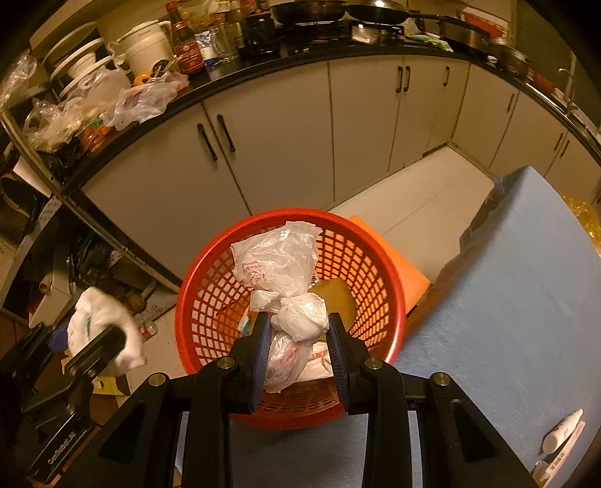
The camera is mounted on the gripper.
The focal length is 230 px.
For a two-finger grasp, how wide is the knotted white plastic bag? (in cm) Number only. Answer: 3
